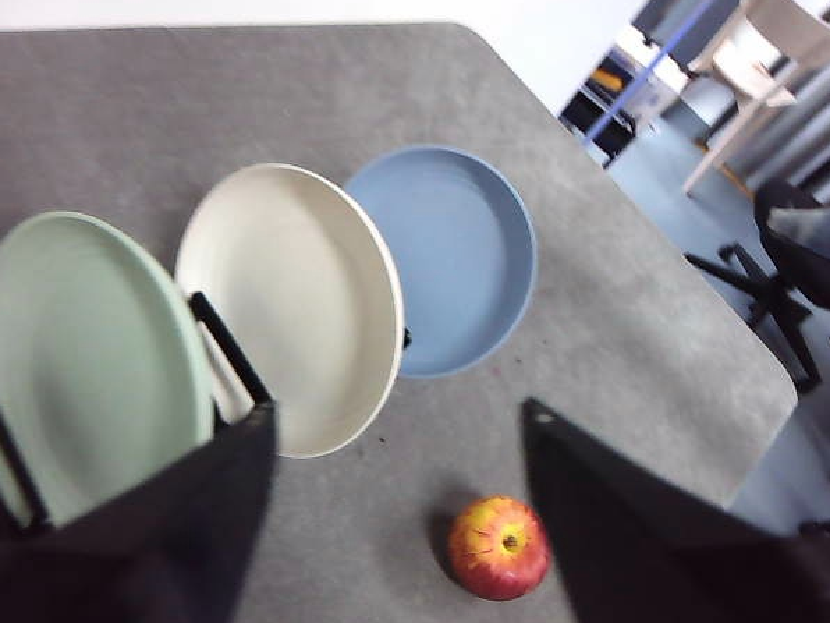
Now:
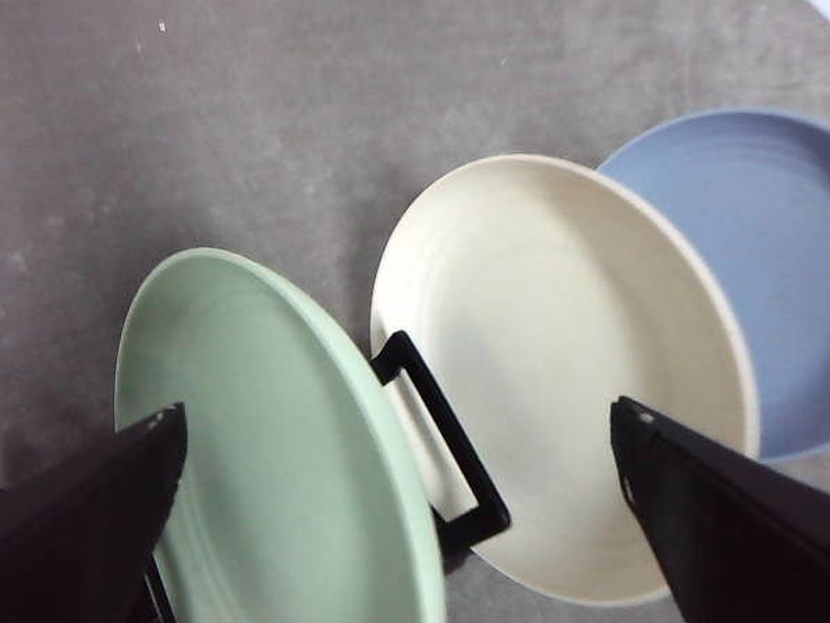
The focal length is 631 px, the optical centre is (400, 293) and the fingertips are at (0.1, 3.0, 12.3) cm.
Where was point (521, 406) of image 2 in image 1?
[285, 339]
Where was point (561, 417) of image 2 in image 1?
[311, 344]
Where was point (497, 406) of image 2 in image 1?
[270, 341]
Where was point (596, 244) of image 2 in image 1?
[327, 227]
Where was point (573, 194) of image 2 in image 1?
[309, 191]
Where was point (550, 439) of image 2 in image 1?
[304, 359]
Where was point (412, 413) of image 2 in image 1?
[208, 352]
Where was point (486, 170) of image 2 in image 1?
[252, 175]
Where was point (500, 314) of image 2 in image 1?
[269, 276]
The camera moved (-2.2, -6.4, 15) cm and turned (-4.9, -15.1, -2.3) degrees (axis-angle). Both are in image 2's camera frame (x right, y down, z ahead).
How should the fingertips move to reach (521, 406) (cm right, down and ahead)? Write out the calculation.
In image 1: (285, 339)
Lens distortion: small
Corrected for the turn = (285, 339) rotated by (4.9, 15.1, 2.3) degrees = (452, 283)
Shift in y = 283 - 406 = -123 px
Pixels from centre = 283 - 293 = -10 px
Depth = (focal length * move down - pixels from centre * move ahead) / shift = (631 * (-6.4) - (-10) * 15) / (-123) = (-4038.4 - (-150)) / (-123) = -3888.4 / (-123) = 31.6 cm
Right of the camera = (x - centre x) * depth / focal length = (521 - 400) * 31.6 / 631 = 6.1 cm
Down from the camera = (y - centre y) * depth / focal length = (406 - 293) * 31.6 / 631 = 5.7 cm
Offset = (right, down, depth) - fingertips = (6.1, 5.7, 31.6) - (0.1, 3.0, 12.3) = (6.0, 2.7, 19.3) cm
Is that point where the fingertips would close? no
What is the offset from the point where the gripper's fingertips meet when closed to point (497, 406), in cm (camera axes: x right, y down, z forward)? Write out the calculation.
In image 1: (270, 341)
Lens distortion: small
Corrected for the turn = (270, 341) rotated by (4.9, 15.1, 2.3) degrees = (438, 284)
Shift in y = 284 - 406 = -122 px
Pixels from centre = 284 - 293 = -9 px
Depth = (focal length * move down - pixels from centre * move ahead) / shift = (631 * (-6.4) - (-9) * 15) / (-122) = (-4038.4 - (-135)) / (-122) = -3903.4 / (-122) = 32.0 cm
Right of the camera = (x - centre x) * depth / focal length = (497 - 400) * 32.0 / 631 = 4.9 cm
Down from the camera = (y - centre y) * depth / focal length = (406 - 293) * 32.0 / 631 = 5.7 cm
Offset = (right, down, depth) - fingertips = (4.9, 5.7, 32.0) - (0.1, 3.0, 12.3) = (4.8, 2.7, 19.7) cm
Is that point where the fingertips would close? no
